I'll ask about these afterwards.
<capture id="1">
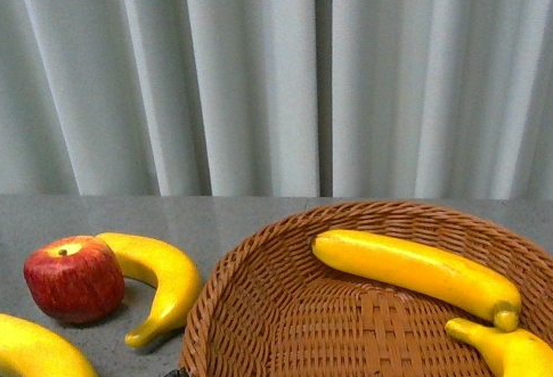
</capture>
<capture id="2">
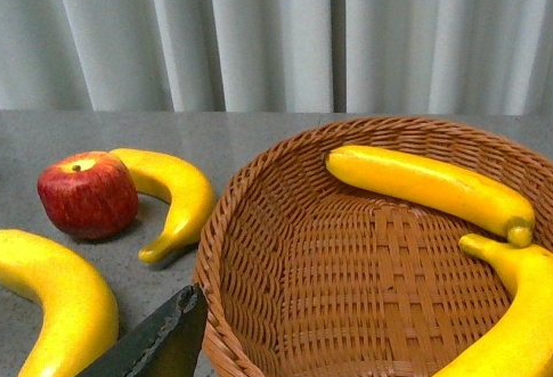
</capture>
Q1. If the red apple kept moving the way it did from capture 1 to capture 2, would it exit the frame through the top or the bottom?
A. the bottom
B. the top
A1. B. the top

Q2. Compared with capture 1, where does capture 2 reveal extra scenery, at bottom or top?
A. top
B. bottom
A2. B. bottom

